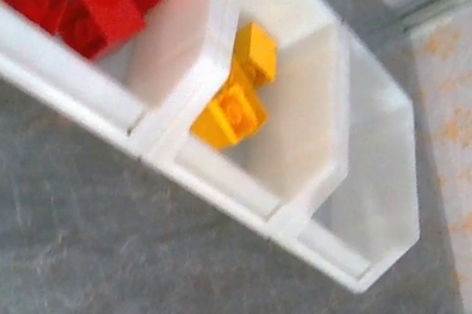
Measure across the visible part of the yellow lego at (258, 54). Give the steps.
True size ≈ 4.7 cm
Edges: (242, 30), (274, 78)
Size in pixels = √((274 − 242)² + (78 − 30)²) = 58 px
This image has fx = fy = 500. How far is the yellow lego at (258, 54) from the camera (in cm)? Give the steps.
Distance from the camera = focal length × true size / size in pixels = 500 × 4.7 / 58 = 40.5 cm
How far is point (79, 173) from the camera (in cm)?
29.3
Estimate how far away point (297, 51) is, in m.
0.407
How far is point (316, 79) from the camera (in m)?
0.376
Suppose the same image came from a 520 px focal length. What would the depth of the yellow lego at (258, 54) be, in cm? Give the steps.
Distance from the camera = focal length × true size / size in pixels = 520 × 4.7 / 58 = 42.1 cm
